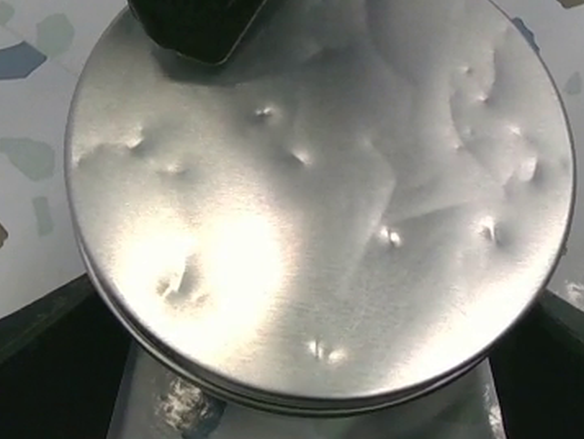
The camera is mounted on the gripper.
[request] Need to know if point (2, 23) is further from the camera than point (422, 316).
[reply] Yes.
[request] point (570, 348) vs point (58, 248), which is further away
[reply] Point (58, 248).
[request] the depth at point (210, 266) in m?
[reply] About 0.094 meters.
[request] Find the distance between point (354, 28) and the camera. (in m)
[reply] About 0.106 meters.
[request] Is point (175, 154) out past 0.2 meters from the camera?
[reply] No.
[request] Distance, point (570, 348) to point (58, 248) in m?
[reply] About 0.121 meters.
